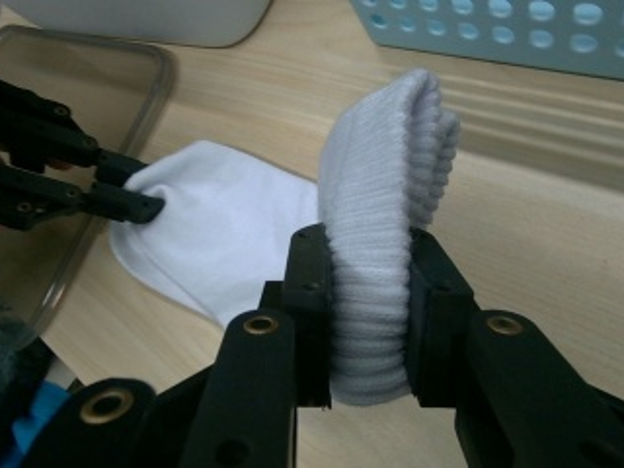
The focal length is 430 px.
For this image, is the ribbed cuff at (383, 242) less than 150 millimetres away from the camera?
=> Yes.
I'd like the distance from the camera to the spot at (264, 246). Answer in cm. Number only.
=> 21.7
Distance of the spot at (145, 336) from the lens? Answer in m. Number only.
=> 0.242
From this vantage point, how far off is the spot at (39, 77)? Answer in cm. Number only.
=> 39.5
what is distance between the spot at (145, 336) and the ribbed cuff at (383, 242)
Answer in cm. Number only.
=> 19.8
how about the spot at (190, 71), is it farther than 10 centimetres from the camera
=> Yes.
